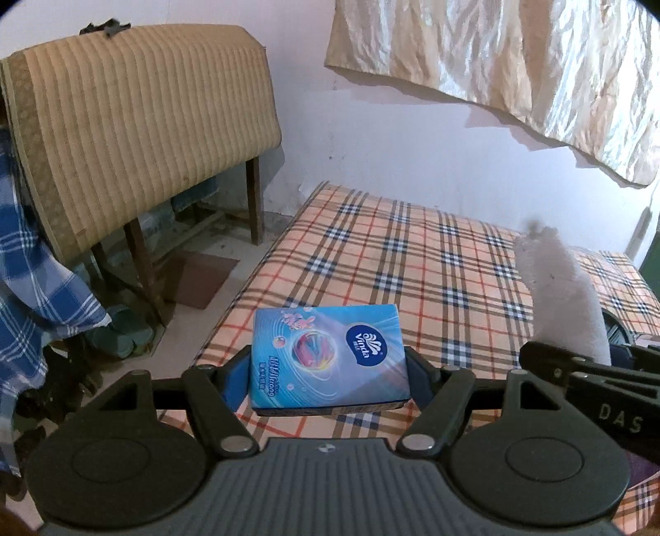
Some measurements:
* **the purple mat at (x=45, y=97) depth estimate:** not visible
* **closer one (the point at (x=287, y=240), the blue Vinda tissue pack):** the blue Vinda tissue pack
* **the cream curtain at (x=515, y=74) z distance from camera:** 0.661 metres
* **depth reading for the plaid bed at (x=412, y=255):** 0.481 metres
